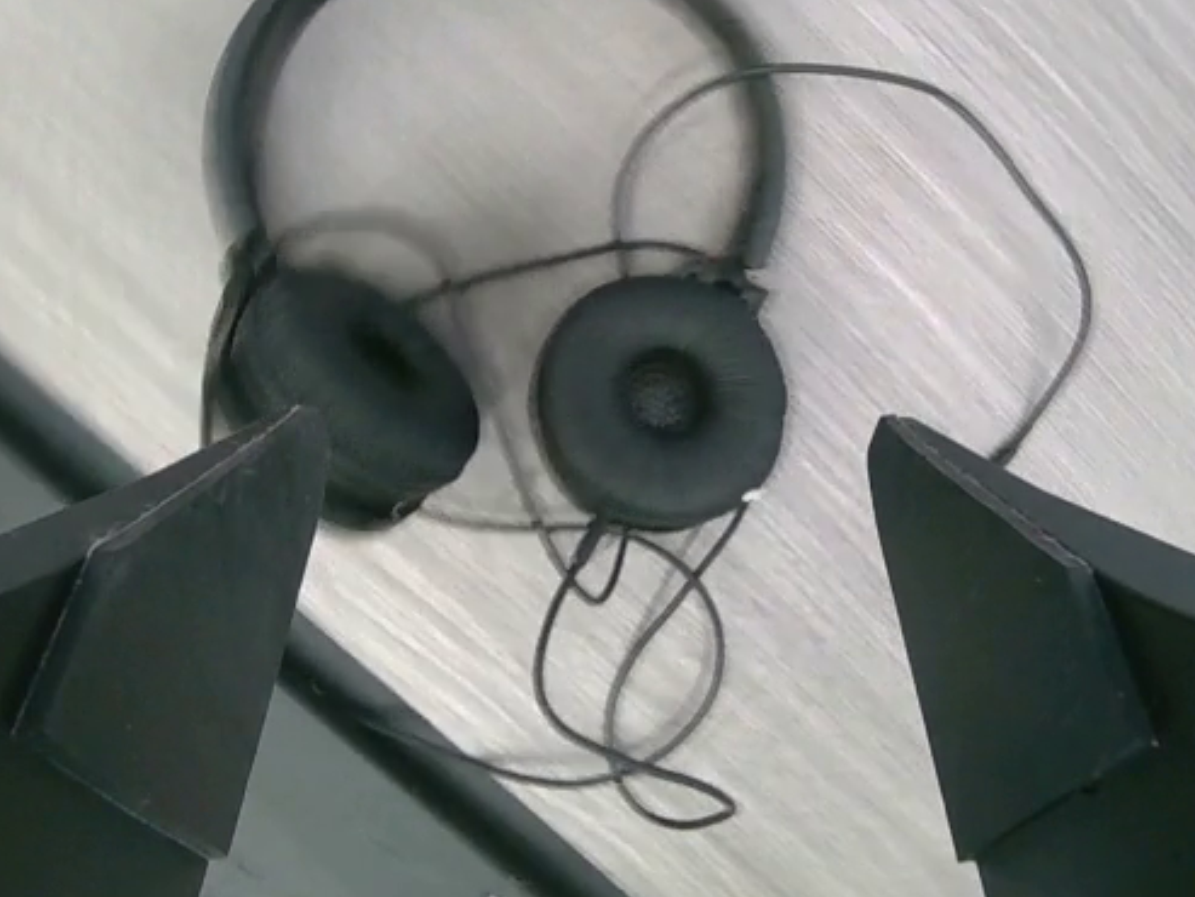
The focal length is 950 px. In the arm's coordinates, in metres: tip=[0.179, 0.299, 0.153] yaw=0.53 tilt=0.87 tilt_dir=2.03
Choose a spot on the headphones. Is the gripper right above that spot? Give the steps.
Headphones: at (658, 389)
Going straight down, the gripper lands at: (568, 392)
Offset right in the picture ≈ 0.024 m
Offset up in the picture ≈ 0.001 m
Picture right, in the arm's axes = (cos(yaw), sin(yaw)) = (cos(0.53), sin(0.53)) = (0.863, 0.506)
Picture up, in the arm's axes = (-sin(yaw), cos(yaw)) = (-0.506, 0.863)
Move = offset right × picture right + offset up × picture up = 0.024 × (0.863, 0.506) + 0.001 × (-0.506, 0.863) = (0.020, 0.013) m
Goal = tip + move = (0.179, 0.299) + (0.020, 0.013) = (0.199, 0.312) m
Distance to move = √(0.020² + 0.013²) = 0.024 m
Lined up (within 0.02 m)? 0.024 ≥ 0.02, so no
